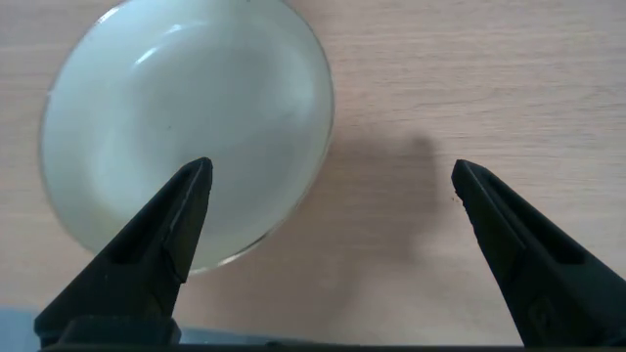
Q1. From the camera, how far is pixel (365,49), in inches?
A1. Seen from the camera, pixel (365,49) lies at a depth of 7.0 in.

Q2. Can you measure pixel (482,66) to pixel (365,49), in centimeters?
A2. Between pixel (482,66) and pixel (365,49), the distance is 6.2 cm.

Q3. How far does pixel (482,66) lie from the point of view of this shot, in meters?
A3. The z-distance from the camera to pixel (482,66) is 0.167 m.

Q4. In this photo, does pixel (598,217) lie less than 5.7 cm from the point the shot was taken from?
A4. no

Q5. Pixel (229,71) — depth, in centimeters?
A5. The camera sees pixel (229,71) at a depth of 18.2 cm.

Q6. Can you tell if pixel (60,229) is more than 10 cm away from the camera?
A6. yes

